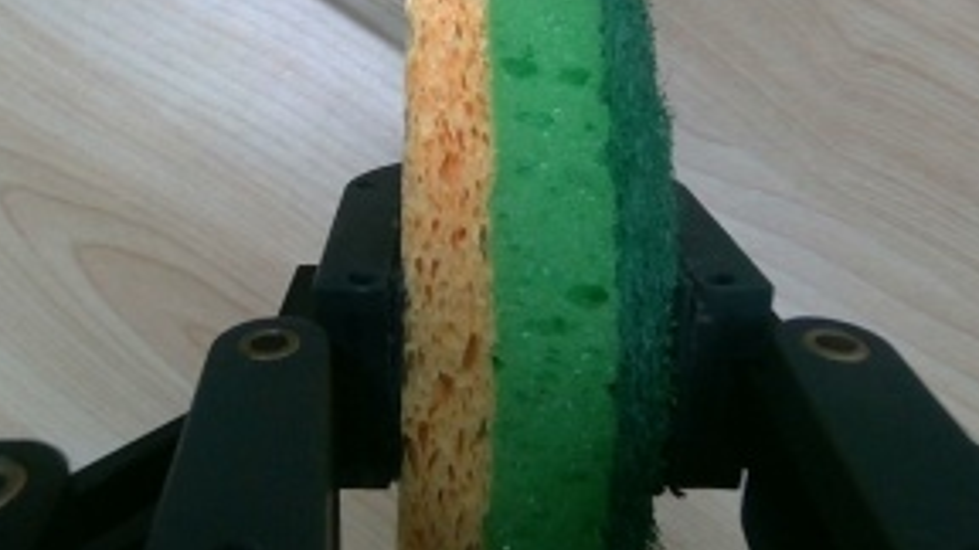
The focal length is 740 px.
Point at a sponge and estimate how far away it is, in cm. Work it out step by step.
Position in the image: (542, 239)
Edges: (405, 272), (674, 275)
Apparent size = √((674 − 405)² + (275 − 272)²) = 269 px
Physical size ≈ 2.7 cm
Distance = focal length × physical size / apparent size = 740 × 2.7 / 269 = 7.4 cm
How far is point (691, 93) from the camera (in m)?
0.219
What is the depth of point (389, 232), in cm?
8.6
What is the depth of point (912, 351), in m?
0.209
